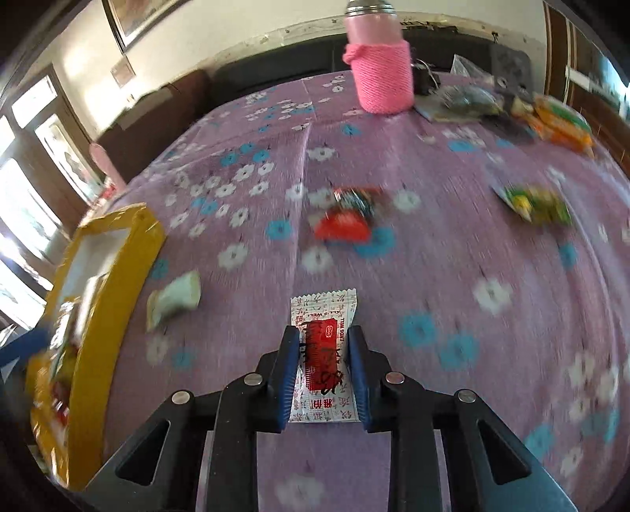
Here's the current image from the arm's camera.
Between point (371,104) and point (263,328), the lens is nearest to point (263,328).
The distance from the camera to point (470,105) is two hundred thirteen millimetres.
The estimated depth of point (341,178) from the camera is one hundred ninety-three millimetres.
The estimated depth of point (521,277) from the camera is one hundred fourteen millimetres.
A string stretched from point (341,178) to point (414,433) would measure one hundred eighty-seven millimetres.
